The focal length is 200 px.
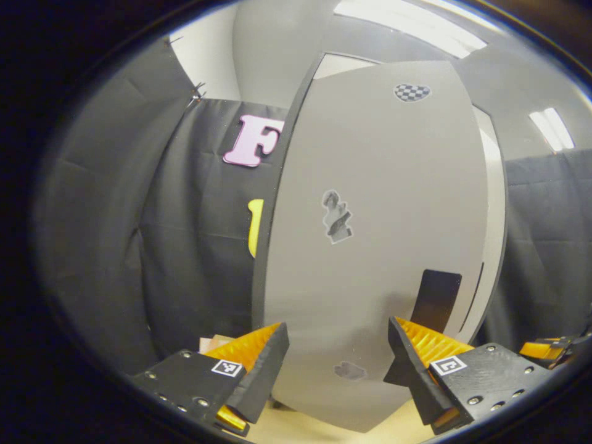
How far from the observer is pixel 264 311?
0.283 m

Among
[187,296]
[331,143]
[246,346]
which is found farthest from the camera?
[187,296]

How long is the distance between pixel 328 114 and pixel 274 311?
341mm

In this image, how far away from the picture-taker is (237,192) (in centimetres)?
87.0

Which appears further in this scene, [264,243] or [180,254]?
[180,254]

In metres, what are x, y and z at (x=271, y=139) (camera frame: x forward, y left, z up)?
(0.910, 0.141, 0.470)

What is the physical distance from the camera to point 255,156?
89.3cm

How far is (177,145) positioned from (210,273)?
2.382 feet

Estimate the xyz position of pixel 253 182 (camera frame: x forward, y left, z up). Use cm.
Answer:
(89.0, 20.1, 20.4)

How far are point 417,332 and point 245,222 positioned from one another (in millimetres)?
842

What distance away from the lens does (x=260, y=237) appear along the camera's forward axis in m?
0.300

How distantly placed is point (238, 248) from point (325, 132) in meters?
0.734

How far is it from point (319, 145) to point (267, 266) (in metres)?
0.208

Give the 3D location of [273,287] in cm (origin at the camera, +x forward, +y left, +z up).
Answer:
(27.4, 3.6, -10.9)

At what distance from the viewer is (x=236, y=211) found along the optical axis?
2.838ft

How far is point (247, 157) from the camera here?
2.902 ft

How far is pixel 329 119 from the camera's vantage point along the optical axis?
24.2cm

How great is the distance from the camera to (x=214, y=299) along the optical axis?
801 mm

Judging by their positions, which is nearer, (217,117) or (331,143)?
(331,143)

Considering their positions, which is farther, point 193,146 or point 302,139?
point 193,146

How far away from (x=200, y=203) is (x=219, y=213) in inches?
4.29

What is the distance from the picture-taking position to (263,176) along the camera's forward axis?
90.2 centimetres

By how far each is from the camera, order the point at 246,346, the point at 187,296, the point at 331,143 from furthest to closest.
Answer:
the point at 187,296
the point at 331,143
the point at 246,346
